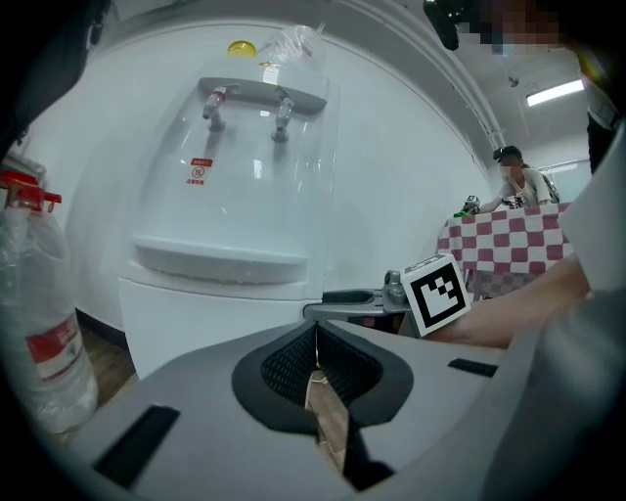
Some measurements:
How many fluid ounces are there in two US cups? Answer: There are 16 US fluid ounces in two US cups.
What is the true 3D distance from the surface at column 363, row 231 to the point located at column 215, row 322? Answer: 53.9 cm.
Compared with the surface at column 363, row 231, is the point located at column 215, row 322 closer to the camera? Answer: Yes.
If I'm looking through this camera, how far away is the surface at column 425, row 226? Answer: 70.7 cm.
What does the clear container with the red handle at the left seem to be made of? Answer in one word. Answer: Plastic
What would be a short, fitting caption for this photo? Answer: Gripper facing a white water dispenser
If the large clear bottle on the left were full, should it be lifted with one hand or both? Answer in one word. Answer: Both
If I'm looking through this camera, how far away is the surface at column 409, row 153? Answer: 68.8 cm.
